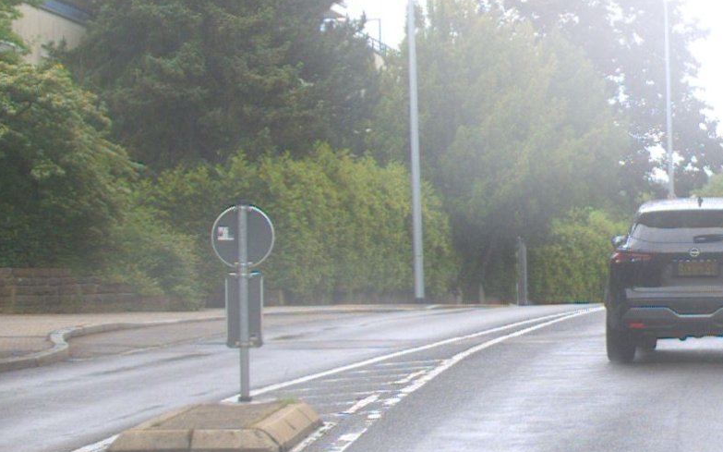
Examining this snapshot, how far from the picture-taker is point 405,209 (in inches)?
2837

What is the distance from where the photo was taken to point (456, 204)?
78684 mm

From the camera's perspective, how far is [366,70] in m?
77.7

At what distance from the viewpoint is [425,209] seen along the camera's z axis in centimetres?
7430

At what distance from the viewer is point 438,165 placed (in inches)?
3146

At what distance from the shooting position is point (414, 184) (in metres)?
74.1
